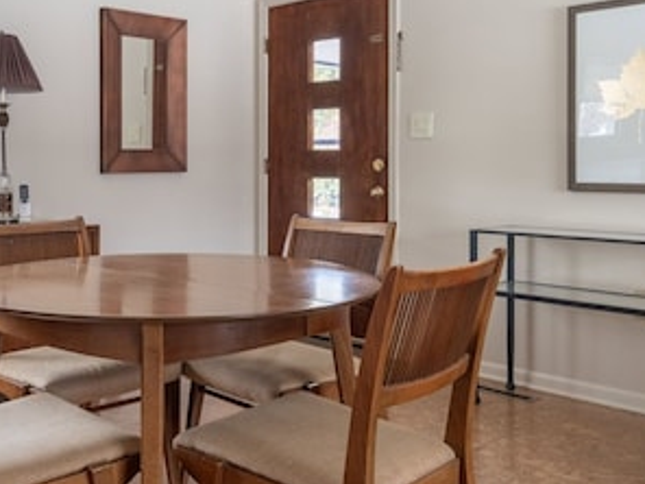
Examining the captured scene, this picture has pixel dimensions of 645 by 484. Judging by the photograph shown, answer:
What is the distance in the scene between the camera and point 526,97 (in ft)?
12.2

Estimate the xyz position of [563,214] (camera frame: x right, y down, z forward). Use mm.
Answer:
(1039, -132, 3666)

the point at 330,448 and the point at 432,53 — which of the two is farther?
the point at 432,53

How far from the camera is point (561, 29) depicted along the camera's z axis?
3.59 m

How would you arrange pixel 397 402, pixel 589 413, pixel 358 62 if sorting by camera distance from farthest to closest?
pixel 358 62, pixel 589 413, pixel 397 402

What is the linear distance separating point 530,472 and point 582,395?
976mm

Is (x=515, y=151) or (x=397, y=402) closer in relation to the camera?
(x=397, y=402)

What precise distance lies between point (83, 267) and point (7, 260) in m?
0.37

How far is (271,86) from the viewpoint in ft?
15.0

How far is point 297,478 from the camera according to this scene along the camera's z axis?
153 centimetres

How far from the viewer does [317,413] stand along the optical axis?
5.86 feet

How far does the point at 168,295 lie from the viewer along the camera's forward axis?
5.72 ft

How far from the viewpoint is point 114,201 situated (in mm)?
3961

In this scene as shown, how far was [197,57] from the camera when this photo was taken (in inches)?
171

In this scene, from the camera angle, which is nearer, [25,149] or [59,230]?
[59,230]

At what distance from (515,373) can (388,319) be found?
8.68 feet

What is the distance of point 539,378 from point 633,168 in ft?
3.39

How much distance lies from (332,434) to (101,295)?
22.9 inches

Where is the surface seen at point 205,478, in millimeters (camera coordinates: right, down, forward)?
(-248, 489, 1640)

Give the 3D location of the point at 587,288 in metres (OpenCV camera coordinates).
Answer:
(1.11, 0.19, 3.62)

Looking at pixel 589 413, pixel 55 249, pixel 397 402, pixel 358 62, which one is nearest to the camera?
pixel 397 402

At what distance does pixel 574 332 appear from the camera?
146 inches

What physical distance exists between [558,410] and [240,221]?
2.05 metres
